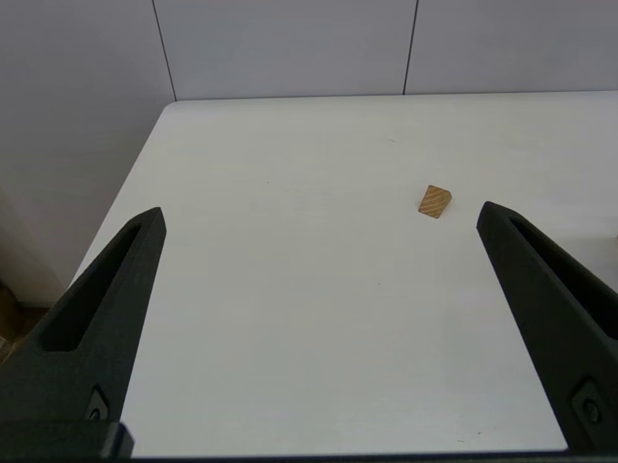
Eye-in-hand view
The distance from the camera to point column 514, row 272 comes out to 0.107 metres.
The table at column 277, row 271 appears at a camera distance of 0.423 metres.
Point column 403, row 332 appears at a camera distance of 0.370 metres.
Between point column 403, row 332 and the table at column 277, row 271, the distance is 0.137 metres.
